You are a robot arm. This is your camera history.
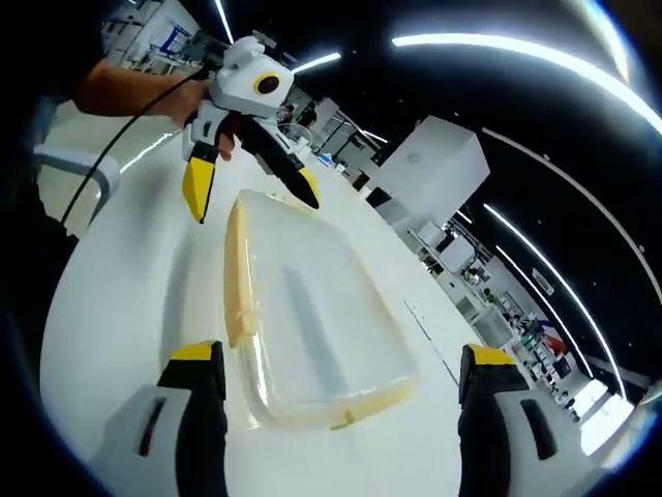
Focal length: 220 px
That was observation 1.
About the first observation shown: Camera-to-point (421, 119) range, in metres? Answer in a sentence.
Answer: Looking through the camera, point (421, 119) is about 3.54 m away.
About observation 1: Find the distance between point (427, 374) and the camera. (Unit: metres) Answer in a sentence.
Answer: In camera coordinates, point (427, 374) has a depth of 0.31 m.
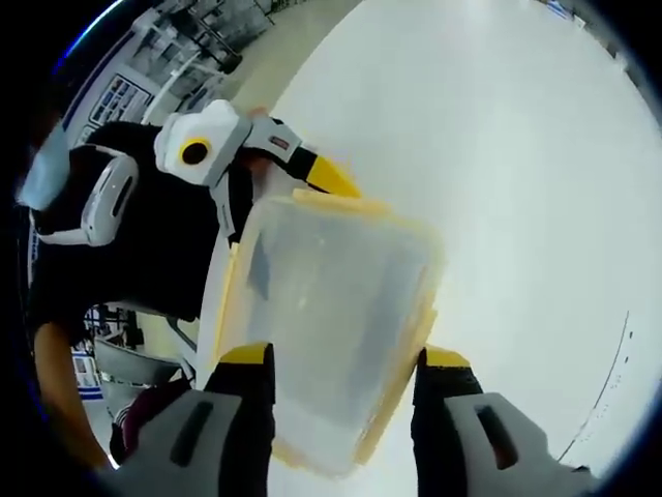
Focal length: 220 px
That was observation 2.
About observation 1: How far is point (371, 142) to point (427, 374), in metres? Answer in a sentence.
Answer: The distance from point (371, 142) to point (427, 374) is 5.50 m.
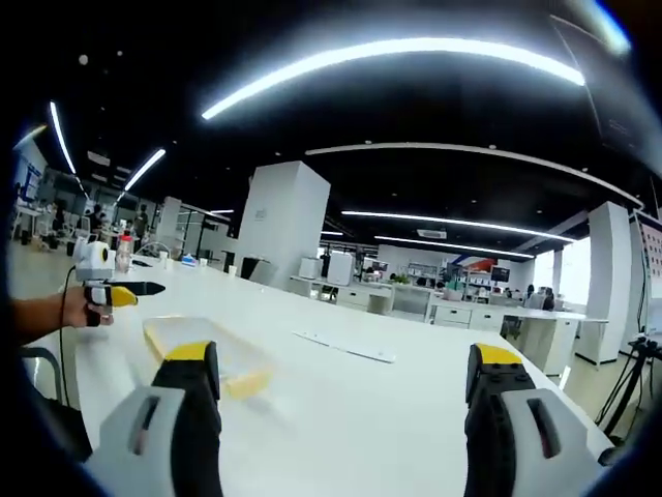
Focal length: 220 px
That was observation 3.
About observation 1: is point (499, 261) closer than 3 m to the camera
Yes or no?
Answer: No
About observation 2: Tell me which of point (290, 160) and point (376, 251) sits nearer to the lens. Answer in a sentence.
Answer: Out of point (290, 160) and point (376, 251), closest to the camera is point (290, 160).
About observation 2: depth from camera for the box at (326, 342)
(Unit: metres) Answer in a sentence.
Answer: The estimated depth of the box at (326, 342) from the camera is 0.20 m.
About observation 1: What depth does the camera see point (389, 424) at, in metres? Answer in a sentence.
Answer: Point (389, 424) appears at a camera distance of 0.18 m.
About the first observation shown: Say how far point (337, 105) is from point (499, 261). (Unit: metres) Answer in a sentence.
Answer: Point (337, 105) and point (499, 261) are 6.33 m apart.
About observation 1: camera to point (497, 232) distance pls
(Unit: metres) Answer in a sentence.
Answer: The distance between the lens and point (497, 232) is 4.58 m.
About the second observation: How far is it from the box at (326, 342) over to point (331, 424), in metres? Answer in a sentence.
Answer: Measured in 3D, the distance from the box at (326, 342) to point (331, 424) is 0.10 m.
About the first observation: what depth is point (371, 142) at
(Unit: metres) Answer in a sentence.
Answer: Seen from the camera, point (371, 142) lies at a depth of 4.92 m.
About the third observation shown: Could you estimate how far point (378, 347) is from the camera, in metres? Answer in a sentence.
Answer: From the lens, point (378, 347) is about 0.59 m away.
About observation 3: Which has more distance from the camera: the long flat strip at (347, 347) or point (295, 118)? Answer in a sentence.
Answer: When point (295, 118) and the long flat strip at (347, 347) are compared by camera distance, the farther is point (295, 118).
